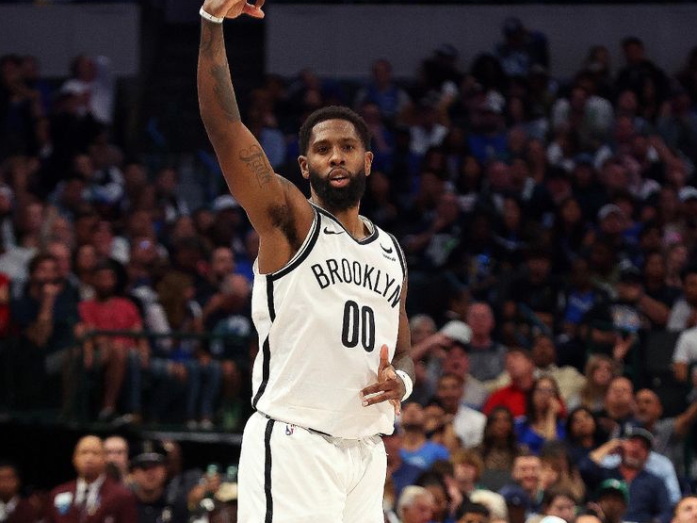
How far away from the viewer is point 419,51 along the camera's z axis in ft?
61.2

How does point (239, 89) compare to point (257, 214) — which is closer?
point (257, 214)

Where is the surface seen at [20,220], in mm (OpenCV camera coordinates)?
(-3175, -392, 13633)

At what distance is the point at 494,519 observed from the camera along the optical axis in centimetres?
954

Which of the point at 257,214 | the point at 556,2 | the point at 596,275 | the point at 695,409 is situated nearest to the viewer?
the point at 257,214

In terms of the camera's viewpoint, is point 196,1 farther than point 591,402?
Yes

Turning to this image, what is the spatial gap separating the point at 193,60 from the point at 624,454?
35.0 feet

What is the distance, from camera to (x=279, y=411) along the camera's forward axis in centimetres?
527

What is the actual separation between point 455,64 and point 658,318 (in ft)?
21.0

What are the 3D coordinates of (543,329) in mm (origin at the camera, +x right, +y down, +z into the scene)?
(1757, 613, 12733)

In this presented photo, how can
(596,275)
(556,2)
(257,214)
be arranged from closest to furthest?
(257,214) → (596,275) → (556,2)

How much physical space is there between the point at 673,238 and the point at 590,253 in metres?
1.12

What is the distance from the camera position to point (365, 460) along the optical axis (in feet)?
17.8

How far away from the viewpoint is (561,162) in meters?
15.9

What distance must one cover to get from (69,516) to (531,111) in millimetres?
8312

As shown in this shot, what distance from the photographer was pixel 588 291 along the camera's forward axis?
13.2m

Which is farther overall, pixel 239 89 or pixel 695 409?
pixel 239 89

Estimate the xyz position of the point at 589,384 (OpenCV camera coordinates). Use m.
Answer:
(1.99, 1.02, 11.65)

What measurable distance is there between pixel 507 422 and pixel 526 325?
2205 millimetres

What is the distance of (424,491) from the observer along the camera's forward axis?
977cm

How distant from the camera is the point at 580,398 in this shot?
11748mm

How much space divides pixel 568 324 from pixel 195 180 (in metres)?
5.63

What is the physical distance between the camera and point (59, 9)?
18.8 metres
